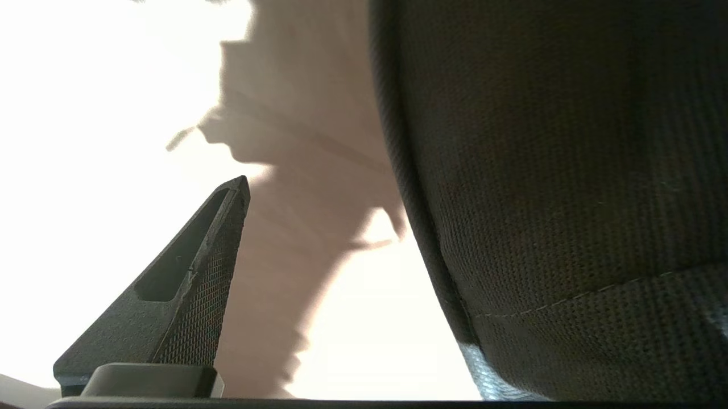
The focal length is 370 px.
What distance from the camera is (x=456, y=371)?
0.341 metres

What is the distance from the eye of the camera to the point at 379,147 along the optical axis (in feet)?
0.490

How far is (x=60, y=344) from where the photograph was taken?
0.702ft

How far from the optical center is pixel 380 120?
0.450ft

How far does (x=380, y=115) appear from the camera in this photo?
135mm
